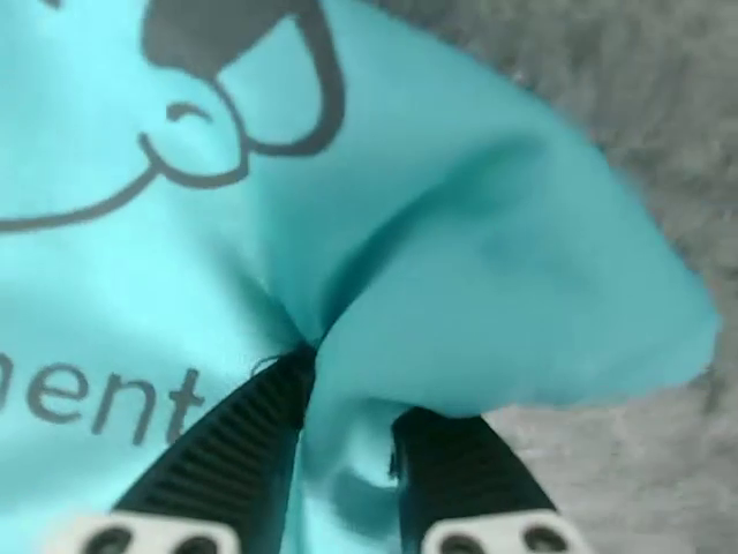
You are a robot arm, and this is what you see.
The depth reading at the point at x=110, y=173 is 0.10m.
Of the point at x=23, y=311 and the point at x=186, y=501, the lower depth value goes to the point at x=186, y=501.
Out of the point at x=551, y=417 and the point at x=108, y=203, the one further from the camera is the point at x=551, y=417.
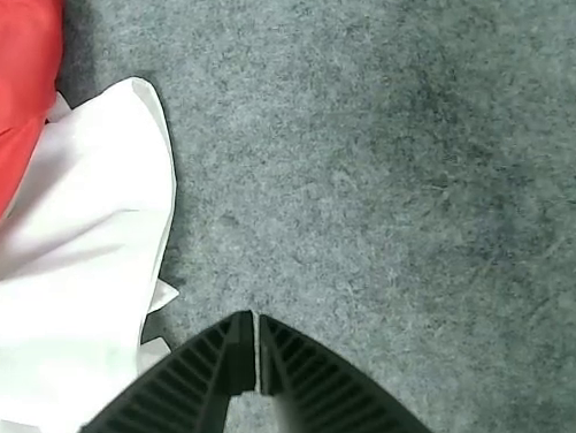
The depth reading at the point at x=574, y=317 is 0.26m.
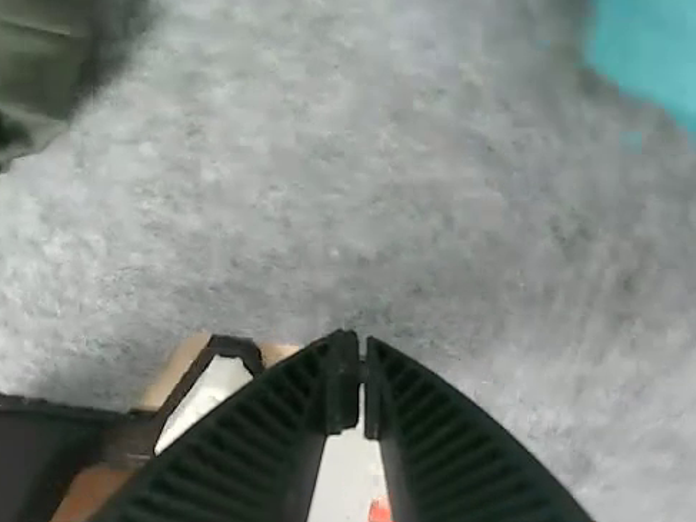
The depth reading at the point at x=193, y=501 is 0.09m.
